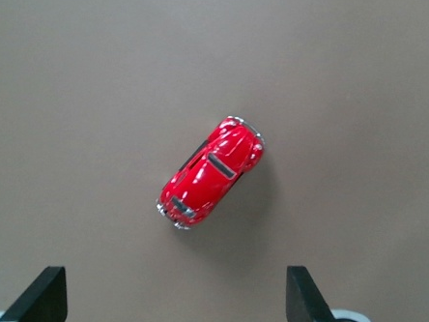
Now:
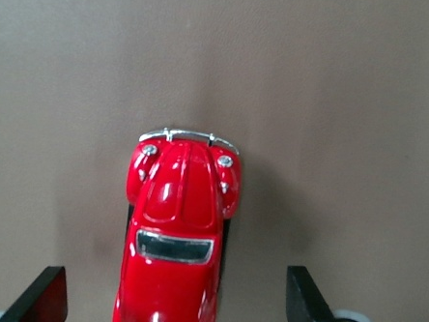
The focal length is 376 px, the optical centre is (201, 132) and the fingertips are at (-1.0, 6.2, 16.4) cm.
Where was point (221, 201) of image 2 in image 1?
[247, 161]
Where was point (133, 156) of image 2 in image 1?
[221, 122]
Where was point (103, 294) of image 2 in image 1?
[163, 176]
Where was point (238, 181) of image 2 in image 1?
[258, 158]
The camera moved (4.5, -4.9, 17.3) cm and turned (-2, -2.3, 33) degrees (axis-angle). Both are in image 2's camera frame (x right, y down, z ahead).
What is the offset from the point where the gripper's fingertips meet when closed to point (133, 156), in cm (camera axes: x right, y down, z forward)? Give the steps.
Same point in image 1: (221, 122)
Lens distortion: small
Without the rotation = (221, 122) rotated by (2, 2.3, -33) degrees = (223, 96)
Disparity in x = 223 - 133 = 90 px
Pixels from centre = 223 - 201 = 22 px
Depth = (focal length × move right - pixels from centre × move ahead) / disparity = (376 × 4.5 - 22 × 17.3) / 90 = (1692 - 380.6) / 90 = 1311.4 / 90 = 14.6 cm
Right of the camera = (x - centre x) × depth / focal length = (133 - 201) × 14.6 / 376 = -2.6 cm
Down from the camera = (y - centre y) × depth / focal length = (156 - 132) × 14.6 / 376 = 0.9 cm
Offset = (right, down, depth) - fingertips = (-2.6, 0.9, 14.6) - (-1.0, 6.2, 16.4) = (-1.6, -5.3, -1.8) cm
Is that point where the fingertips would close? no
